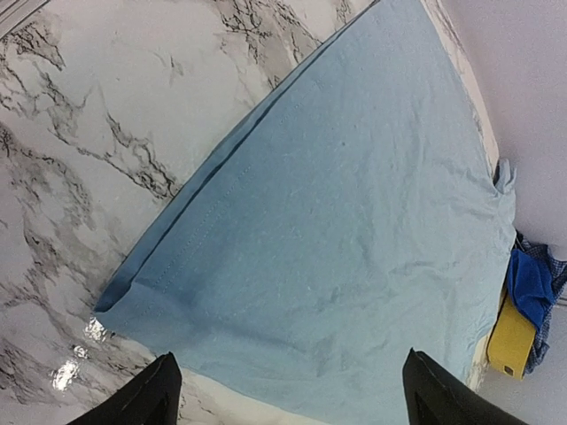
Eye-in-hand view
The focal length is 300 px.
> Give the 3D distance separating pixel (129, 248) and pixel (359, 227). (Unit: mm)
181 millimeters
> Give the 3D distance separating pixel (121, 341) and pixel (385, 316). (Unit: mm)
247 millimeters
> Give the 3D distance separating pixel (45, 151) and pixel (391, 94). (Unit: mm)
286 millimeters
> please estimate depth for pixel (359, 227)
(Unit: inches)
9.9 inches
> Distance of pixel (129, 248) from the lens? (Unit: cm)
15.0 centimeters
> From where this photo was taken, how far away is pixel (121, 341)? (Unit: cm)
14.8 centimeters
